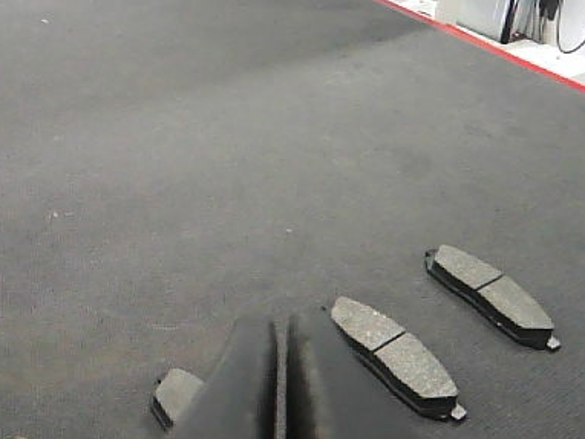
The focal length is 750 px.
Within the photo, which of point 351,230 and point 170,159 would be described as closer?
point 351,230

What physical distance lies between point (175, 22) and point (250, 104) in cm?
24.7

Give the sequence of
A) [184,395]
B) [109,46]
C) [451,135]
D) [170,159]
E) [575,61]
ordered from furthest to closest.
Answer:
[575,61], [109,46], [451,135], [170,159], [184,395]

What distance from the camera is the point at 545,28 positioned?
5.780 ft

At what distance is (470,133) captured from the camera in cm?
76.2

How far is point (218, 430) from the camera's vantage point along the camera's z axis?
0.088 metres

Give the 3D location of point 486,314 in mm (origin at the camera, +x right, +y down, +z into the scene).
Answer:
(133, 65, 528)

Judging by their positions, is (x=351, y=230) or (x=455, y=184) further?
(x=455, y=184)

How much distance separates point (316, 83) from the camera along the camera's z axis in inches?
32.78

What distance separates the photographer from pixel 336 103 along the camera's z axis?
2.608 feet

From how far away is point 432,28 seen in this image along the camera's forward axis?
1019 millimetres

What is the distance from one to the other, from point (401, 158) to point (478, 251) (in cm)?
14.5

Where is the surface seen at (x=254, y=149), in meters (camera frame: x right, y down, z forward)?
(-0.035, -0.065, 0.698)

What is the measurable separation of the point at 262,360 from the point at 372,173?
0.580 m

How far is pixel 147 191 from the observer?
62.1cm

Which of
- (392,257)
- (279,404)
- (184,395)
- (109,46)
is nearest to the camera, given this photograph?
(279,404)

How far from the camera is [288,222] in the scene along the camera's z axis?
60.2 cm

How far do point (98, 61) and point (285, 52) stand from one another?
0.220m

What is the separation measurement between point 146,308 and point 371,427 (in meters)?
0.432

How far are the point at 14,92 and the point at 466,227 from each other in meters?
0.458

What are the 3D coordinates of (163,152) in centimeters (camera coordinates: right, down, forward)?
(-11.7, -6.1, 67.7)

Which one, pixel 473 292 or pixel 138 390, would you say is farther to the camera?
pixel 473 292

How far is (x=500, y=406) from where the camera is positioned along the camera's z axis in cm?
46.7
